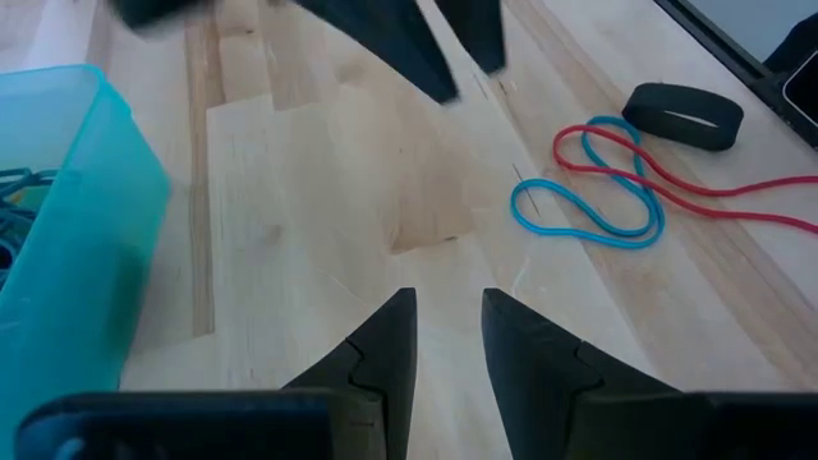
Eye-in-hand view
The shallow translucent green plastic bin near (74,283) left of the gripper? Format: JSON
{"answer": true}
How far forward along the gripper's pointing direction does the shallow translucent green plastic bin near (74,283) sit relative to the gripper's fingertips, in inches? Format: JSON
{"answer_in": 1.8}
